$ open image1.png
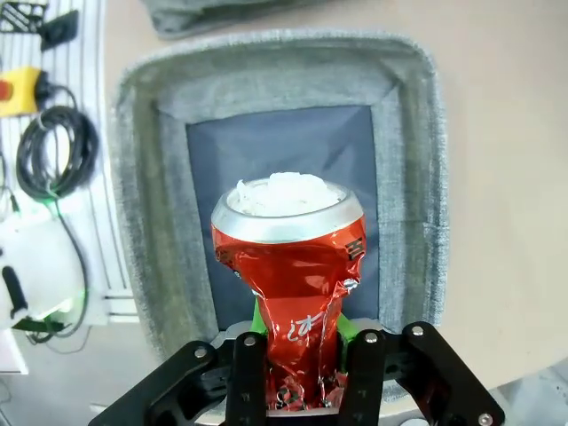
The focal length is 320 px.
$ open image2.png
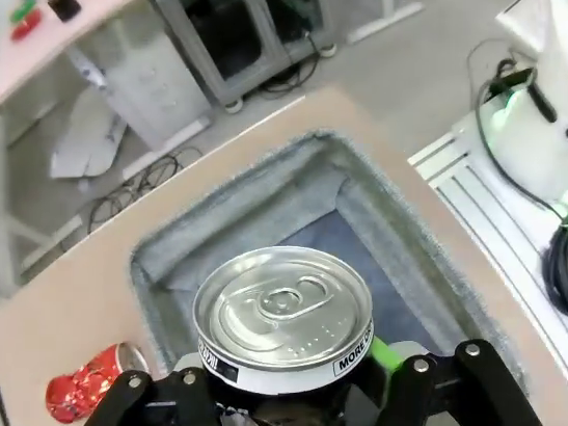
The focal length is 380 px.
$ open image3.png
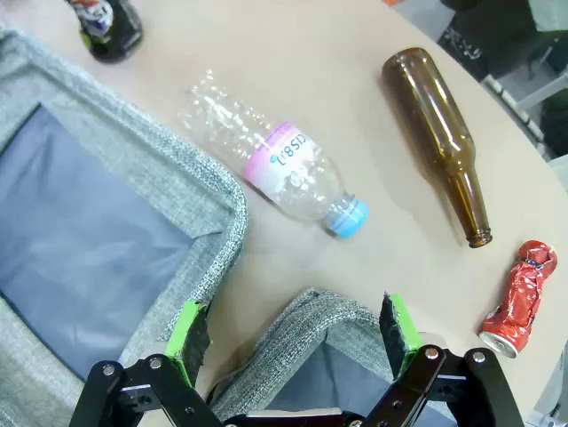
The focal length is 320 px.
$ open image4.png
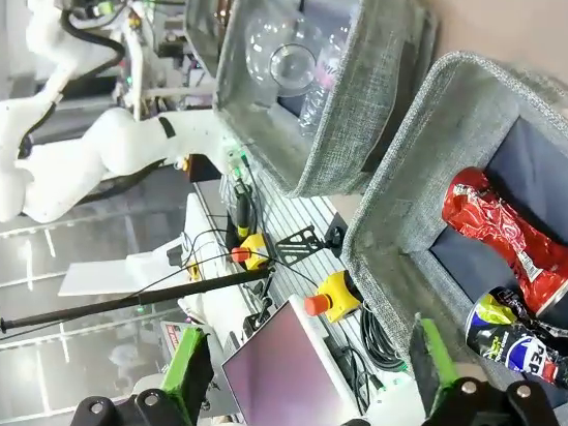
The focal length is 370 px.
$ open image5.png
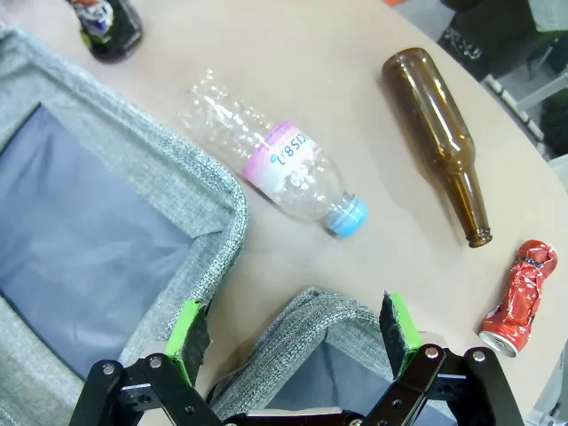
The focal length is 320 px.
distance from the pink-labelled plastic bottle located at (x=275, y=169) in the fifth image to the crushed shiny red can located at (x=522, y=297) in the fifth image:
27.7 cm
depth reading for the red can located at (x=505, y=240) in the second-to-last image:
24.2 cm
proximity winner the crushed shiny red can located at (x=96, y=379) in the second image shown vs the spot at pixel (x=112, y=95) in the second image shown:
the crushed shiny red can located at (x=96, y=379) in the second image shown
